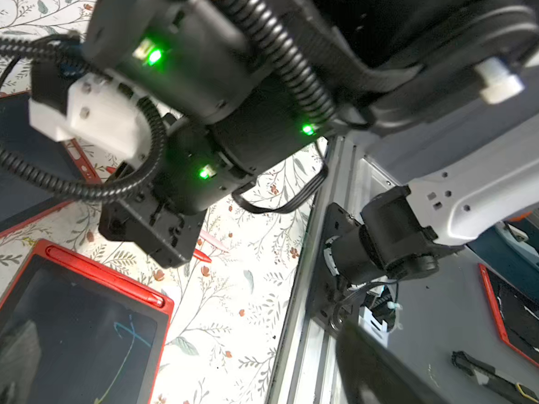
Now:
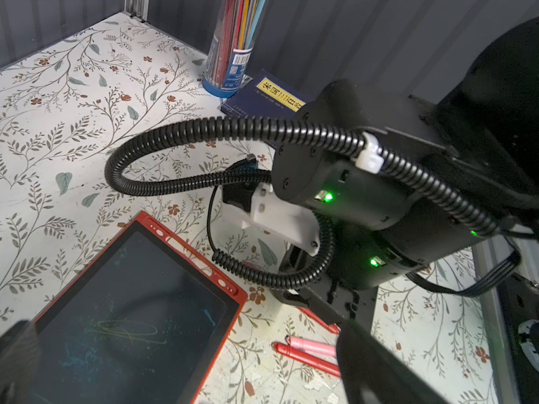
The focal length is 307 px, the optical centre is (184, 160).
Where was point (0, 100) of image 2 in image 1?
out of view
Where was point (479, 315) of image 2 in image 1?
[303, 229]
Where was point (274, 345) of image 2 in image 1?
hidden
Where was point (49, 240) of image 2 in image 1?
out of view
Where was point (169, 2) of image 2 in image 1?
out of view
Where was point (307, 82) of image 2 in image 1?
hidden
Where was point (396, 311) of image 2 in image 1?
[238, 212]
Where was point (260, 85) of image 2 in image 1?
hidden
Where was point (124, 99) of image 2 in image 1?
out of view
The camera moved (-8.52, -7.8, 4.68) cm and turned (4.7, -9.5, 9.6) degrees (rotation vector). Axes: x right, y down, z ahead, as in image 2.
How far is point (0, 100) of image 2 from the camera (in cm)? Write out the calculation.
Match in image 1: out of view, so can't triangulate
Depth by eye ~ 42.1 cm
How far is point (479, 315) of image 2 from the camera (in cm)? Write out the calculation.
Match in image 1: (303, 229)
Lens distortion: small, but non-square pixels can throw off triangulation
Depth by eye ~ 35.9 cm
